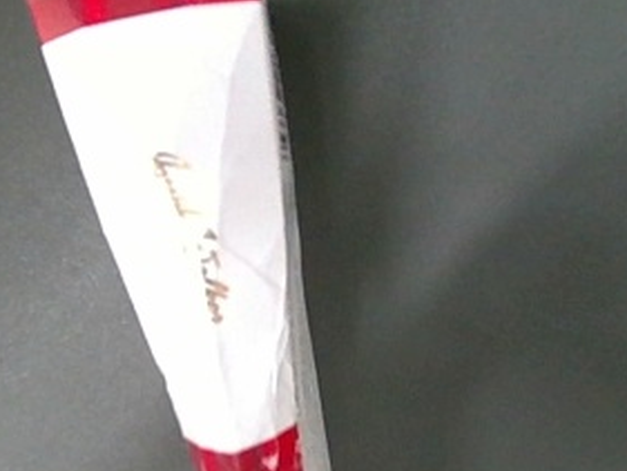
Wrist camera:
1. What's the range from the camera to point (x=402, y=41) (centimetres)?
Estimated at 25 centimetres.
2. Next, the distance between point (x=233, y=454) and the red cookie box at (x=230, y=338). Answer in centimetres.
Looks like 2 centimetres.
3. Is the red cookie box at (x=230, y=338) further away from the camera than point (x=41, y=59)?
no
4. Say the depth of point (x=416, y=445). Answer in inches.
10 inches, roughly.
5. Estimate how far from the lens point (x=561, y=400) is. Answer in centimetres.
Roughly 25 centimetres from the viewpoint.
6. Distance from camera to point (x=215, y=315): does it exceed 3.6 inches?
yes
